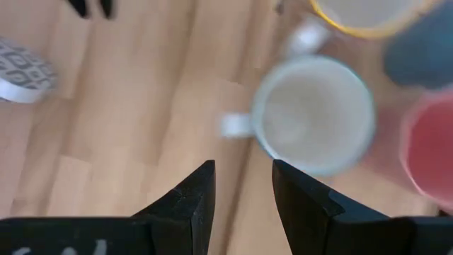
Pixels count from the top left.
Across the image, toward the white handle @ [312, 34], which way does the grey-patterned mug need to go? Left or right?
Right
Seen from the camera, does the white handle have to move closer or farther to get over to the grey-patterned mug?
Farther
